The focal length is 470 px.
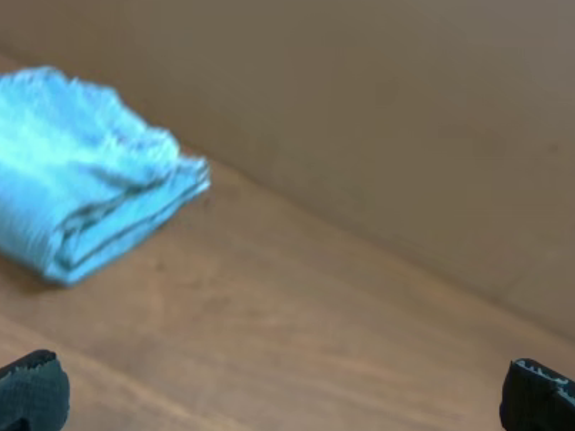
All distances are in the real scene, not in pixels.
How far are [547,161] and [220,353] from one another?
45.7 centimetres

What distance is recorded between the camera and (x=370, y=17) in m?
0.513

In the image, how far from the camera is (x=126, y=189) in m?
0.401

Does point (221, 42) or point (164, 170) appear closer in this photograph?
point (164, 170)

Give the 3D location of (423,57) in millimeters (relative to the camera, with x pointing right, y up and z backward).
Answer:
(154, 179, -525)

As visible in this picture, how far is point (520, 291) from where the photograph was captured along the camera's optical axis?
66.7 centimetres

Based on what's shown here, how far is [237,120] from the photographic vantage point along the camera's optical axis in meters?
0.601

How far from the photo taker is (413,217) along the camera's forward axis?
2.070 ft

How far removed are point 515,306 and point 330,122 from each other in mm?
390

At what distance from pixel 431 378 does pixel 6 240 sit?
15.12 inches

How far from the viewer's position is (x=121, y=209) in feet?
1.291

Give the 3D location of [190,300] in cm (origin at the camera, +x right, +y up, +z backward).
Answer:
(-8.0, -7.0, -38.4)

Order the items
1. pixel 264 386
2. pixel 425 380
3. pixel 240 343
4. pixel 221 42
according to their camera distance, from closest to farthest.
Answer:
pixel 264 386 < pixel 240 343 < pixel 425 380 < pixel 221 42

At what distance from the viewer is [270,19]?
1.744ft

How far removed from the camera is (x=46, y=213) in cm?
29.6

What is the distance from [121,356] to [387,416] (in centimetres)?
21.7

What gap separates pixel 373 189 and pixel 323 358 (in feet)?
0.921

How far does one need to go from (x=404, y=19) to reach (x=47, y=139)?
38.3 cm

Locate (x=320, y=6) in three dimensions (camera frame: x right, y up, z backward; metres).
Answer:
(0.037, 0.234, -0.517)

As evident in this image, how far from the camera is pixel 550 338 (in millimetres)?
660

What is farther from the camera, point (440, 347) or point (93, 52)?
point (93, 52)

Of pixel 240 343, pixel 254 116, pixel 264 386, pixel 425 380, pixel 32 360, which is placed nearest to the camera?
pixel 32 360

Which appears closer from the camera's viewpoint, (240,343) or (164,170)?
(240,343)
